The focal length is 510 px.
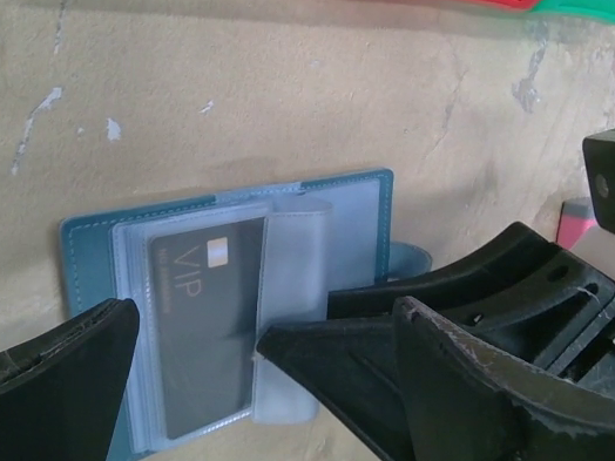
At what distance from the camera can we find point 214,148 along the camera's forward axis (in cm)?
19.5

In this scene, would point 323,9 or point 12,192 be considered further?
point 323,9

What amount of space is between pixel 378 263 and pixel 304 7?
0.130 m

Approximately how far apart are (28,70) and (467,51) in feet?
0.742

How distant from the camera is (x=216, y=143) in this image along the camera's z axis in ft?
0.640

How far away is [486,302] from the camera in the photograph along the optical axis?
0.186 m

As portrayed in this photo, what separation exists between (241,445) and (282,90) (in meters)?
0.166

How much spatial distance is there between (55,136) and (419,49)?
0.593ft

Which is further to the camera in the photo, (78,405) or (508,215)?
(508,215)

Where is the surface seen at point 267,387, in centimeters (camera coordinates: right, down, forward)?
(-1.7, 6.6, 21.2)

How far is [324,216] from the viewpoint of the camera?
20.3 centimetres

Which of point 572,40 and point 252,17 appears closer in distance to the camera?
point 252,17

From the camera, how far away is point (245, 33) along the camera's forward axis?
7.55 inches

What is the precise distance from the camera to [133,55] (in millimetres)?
167

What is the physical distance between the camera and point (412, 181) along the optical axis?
0.913 ft

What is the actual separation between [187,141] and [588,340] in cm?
15.5

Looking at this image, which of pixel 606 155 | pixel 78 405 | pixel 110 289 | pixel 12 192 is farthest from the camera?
pixel 606 155

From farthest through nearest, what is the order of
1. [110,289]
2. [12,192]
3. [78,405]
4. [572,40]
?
1. [572,40]
2. [110,289]
3. [12,192]
4. [78,405]

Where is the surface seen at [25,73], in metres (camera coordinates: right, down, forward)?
(-0.085, -0.048, 0.147)

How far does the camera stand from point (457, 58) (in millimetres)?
278

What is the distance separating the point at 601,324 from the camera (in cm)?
16.7

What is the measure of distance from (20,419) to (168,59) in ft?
0.429

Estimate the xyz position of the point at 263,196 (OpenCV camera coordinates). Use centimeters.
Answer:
(-1.8, -1.4, 20.5)
